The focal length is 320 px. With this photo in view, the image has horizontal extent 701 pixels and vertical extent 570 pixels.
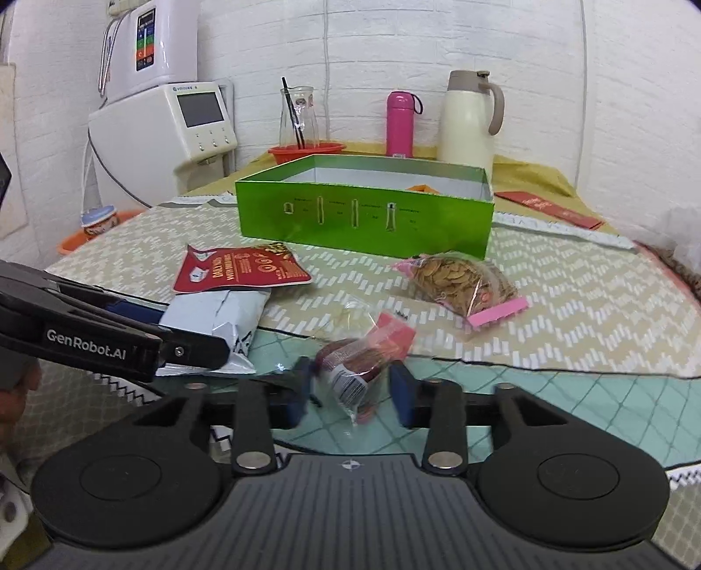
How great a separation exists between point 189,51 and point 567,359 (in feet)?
3.326

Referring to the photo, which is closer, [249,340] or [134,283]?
[249,340]

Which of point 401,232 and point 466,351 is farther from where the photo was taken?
point 401,232

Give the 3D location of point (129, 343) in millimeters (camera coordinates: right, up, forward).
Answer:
(-84, -22, 101)

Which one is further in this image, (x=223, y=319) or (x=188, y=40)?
(x=188, y=40)

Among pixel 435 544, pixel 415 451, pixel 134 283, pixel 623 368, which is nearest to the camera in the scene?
pixel 435 544

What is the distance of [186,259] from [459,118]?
0.600 meters

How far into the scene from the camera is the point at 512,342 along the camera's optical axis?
20.8cm

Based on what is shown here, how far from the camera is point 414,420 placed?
9.1 centimetres

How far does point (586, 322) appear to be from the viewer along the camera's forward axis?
22.3 centimetres

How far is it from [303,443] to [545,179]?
0.788 metres

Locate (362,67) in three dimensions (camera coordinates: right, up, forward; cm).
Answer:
(2.8, 54.6, 68.8)

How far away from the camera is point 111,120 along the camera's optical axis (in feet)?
2.166

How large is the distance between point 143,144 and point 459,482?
37.09 inches

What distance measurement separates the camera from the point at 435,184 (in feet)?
1.528

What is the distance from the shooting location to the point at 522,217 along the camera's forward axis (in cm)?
44.7

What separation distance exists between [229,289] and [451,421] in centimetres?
19.6

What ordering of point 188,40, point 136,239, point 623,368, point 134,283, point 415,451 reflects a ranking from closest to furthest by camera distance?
point 415,451, point 623,368, point 134,283, point 136,239, point 188,40

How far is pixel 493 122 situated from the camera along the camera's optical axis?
1.820ft

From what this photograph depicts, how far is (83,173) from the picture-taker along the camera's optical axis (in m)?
0.778

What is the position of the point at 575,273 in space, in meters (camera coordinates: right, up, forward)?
(0.242, 0.013, 0.296)

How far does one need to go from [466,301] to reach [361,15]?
79.9cm

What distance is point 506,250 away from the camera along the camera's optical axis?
1.127 feet
